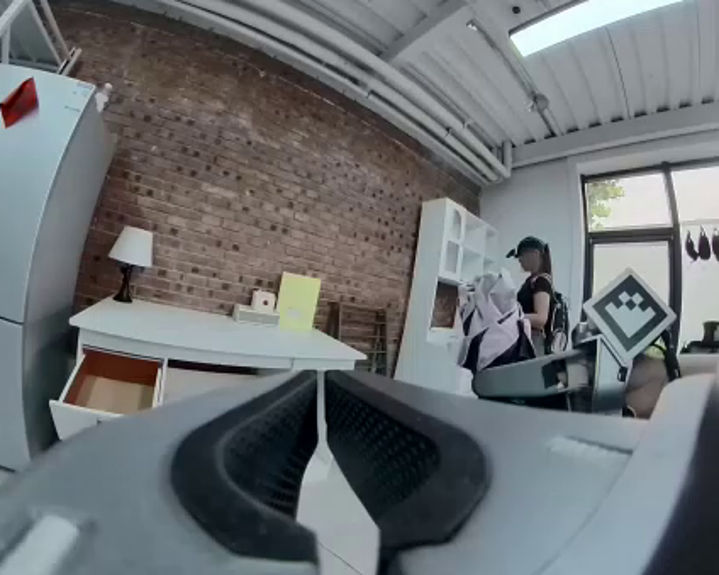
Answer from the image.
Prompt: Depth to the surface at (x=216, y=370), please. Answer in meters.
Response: 1.31

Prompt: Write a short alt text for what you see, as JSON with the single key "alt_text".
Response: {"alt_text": "Wide-angle view over a gripper of a room with a brick wall, a white desk, a white shelf unit and a person in a dark cap."}

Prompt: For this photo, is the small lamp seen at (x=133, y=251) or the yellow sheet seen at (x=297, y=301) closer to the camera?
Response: small lamp

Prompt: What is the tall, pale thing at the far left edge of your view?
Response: A refrigerator

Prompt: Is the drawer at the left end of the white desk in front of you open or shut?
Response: The drawer is open.

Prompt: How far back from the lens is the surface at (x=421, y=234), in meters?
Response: 2.19

